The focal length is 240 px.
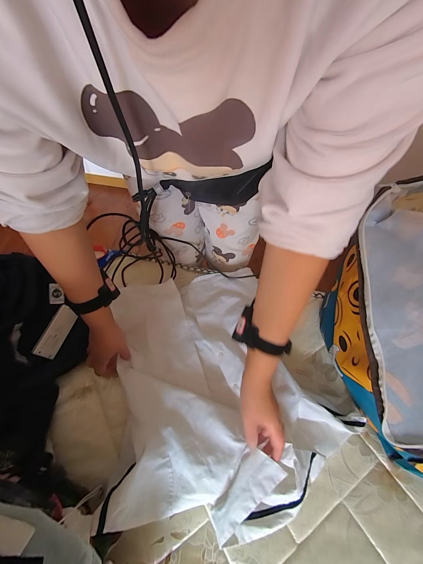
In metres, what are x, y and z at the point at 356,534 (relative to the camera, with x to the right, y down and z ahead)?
(0.234, 0.407, 0.384)

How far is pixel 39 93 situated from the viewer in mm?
179

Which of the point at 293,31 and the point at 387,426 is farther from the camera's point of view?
the point at 387,426

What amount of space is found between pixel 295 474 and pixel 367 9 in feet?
1.739

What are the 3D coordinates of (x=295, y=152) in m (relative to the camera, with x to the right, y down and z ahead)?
(0.079, -0.121, 0.223)

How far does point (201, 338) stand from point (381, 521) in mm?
433

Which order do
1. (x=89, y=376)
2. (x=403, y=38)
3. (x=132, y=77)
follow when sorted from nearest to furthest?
(x=403, y=38) < (x=132, y=77) < (x=89, y=376)

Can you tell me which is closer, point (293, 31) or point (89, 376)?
point (293, 31)

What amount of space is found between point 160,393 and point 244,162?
17.71 inches

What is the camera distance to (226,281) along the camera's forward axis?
2.162 ft

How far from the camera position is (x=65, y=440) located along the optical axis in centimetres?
45.7

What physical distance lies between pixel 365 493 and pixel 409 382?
319mm

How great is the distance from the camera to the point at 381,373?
265mm

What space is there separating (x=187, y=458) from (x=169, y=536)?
0.371 ft

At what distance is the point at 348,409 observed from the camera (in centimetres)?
49.6

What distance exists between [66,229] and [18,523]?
32.9 cm

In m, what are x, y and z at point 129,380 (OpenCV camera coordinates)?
(-0.173, 0.209, 0.504)

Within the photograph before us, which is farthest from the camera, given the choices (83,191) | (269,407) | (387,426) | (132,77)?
(269,407)

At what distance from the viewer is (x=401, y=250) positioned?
26.4cm

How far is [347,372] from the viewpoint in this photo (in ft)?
1.310

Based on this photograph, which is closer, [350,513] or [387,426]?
[387,426]

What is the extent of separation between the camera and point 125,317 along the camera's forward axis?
1.891 feet

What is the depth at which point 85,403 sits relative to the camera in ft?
1.636
